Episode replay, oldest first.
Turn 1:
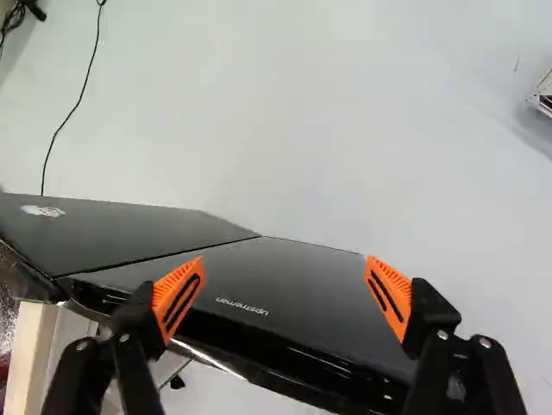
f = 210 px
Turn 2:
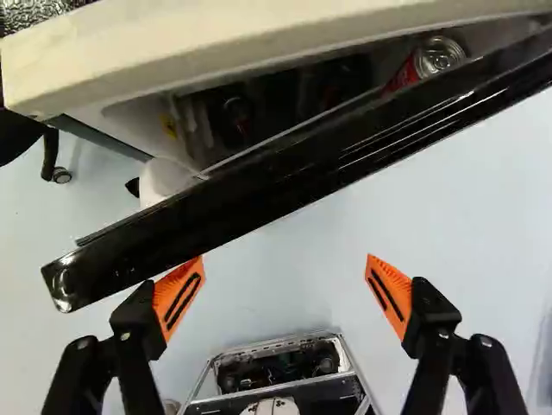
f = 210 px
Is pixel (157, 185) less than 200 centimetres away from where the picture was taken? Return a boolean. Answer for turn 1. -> true
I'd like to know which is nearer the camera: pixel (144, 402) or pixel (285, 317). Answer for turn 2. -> pixel (144, 402)
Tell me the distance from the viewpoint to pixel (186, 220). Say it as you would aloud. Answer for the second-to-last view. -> seventy-seven centimetres
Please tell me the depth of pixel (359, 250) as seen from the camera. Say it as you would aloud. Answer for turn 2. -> ninety-one centimetres
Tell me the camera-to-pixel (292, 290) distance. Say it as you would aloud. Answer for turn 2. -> ninety centimetres
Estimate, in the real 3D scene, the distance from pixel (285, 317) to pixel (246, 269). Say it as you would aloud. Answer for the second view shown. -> twenty-seven centimetres
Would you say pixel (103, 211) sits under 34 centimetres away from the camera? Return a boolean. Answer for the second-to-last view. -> false
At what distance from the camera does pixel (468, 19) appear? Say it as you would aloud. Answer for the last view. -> fourteen centimetres
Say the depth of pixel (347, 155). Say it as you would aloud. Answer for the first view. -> ninety-five centimetres
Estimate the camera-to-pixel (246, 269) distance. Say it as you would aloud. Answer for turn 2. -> ninety centimetres
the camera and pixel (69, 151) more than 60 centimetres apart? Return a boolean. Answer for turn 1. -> true
